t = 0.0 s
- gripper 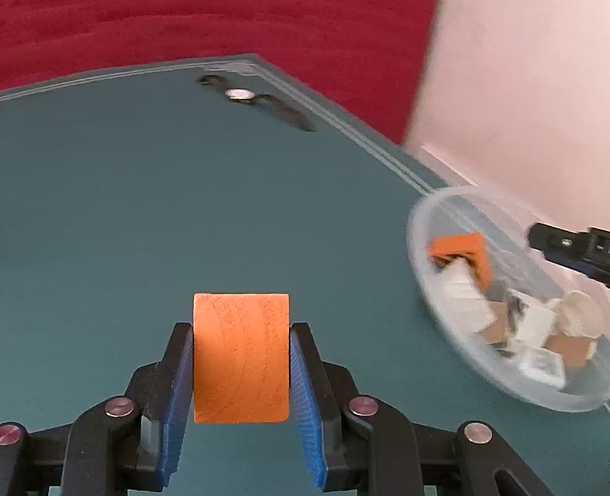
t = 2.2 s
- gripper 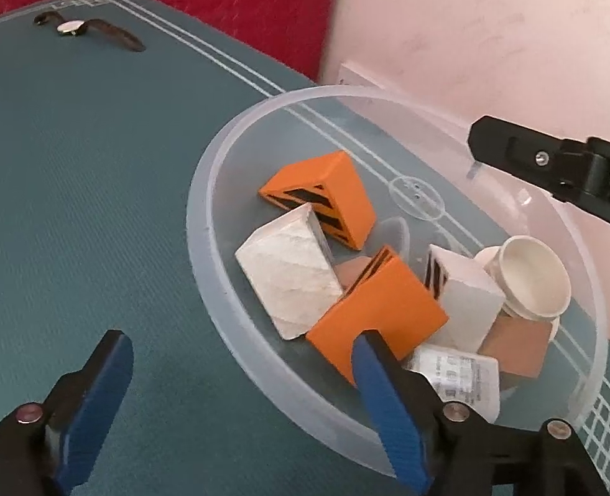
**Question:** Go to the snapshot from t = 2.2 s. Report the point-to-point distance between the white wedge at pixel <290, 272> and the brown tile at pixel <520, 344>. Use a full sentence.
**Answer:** The distance of the white wedge at pixel <290, 272> from the brown tile at pixel <520, 344> is about 10.9 cm.

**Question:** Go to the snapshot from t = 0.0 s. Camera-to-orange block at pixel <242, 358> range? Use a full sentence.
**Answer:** In camera coordinates, the orange block at pixel <242, 358> has a depth of 11.2 cm.

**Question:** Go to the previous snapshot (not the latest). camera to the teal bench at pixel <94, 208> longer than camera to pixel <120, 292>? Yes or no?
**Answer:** Yes.

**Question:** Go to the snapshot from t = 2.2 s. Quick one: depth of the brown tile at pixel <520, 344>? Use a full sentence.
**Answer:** From the lens, the brown tile at pixel <520, 344> is about 15.0 cm away.

